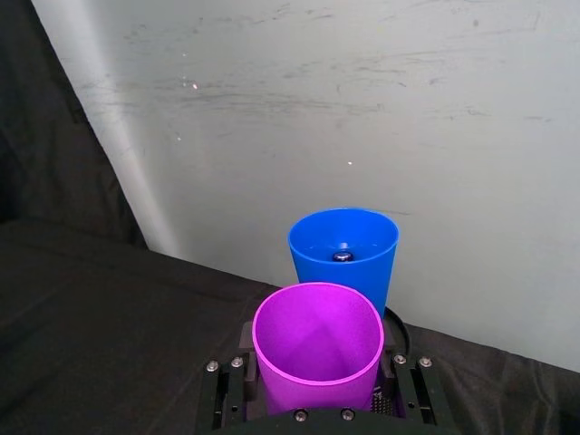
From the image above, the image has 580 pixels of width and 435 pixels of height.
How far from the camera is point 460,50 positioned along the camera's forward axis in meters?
0.476

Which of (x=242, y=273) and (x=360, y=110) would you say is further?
(x=242, y=273)

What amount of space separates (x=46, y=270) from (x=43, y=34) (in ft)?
1.572

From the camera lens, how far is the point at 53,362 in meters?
0.378

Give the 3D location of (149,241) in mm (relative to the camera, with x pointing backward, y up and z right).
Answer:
(-1055, -70, -413)

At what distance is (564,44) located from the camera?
425mm

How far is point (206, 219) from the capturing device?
3.021 feet

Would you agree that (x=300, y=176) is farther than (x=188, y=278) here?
Yes

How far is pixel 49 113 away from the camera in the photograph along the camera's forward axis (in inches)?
29.18

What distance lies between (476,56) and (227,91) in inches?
16.81

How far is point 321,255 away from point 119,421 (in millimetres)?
245

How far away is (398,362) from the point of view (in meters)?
0.135

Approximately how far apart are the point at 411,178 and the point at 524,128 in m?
0.172

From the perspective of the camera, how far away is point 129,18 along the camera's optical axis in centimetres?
70.4

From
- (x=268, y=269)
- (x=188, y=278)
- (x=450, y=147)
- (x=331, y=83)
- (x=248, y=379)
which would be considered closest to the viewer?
(x=248, y=379)

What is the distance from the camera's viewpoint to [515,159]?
51.3 centimetres

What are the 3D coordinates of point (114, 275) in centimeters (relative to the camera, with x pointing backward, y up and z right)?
(-49.9, -8.2, -24.5)

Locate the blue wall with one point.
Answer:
(343,262)
